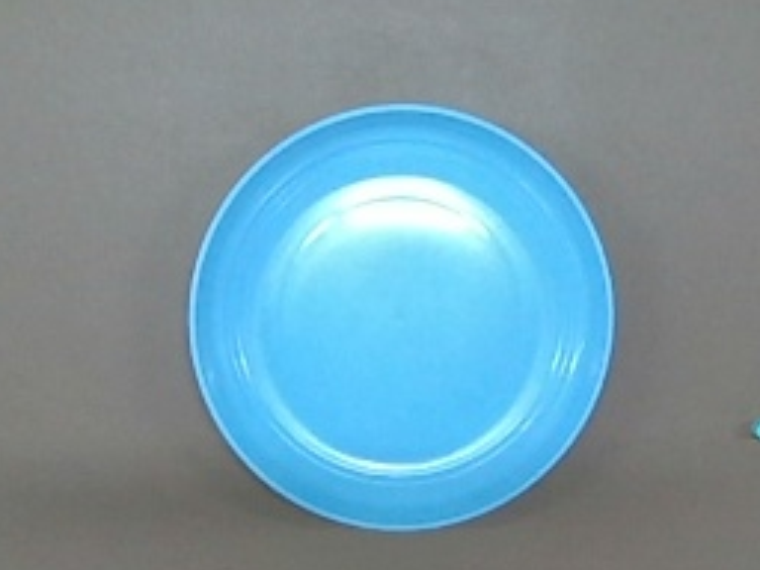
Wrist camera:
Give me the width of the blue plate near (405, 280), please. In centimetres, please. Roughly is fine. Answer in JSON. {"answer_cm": 20}
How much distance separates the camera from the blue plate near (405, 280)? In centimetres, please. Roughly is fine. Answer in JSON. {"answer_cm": 55}
